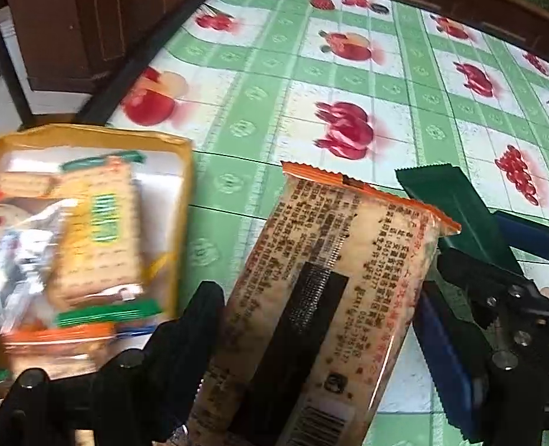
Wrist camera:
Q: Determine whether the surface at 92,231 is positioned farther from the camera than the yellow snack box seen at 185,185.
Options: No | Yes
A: No
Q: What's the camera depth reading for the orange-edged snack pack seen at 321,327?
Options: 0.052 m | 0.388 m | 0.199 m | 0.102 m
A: 0.102 m
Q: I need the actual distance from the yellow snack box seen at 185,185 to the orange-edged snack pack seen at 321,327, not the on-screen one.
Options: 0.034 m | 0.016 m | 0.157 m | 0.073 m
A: 0.157 m
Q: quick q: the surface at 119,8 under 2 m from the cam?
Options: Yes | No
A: Yes
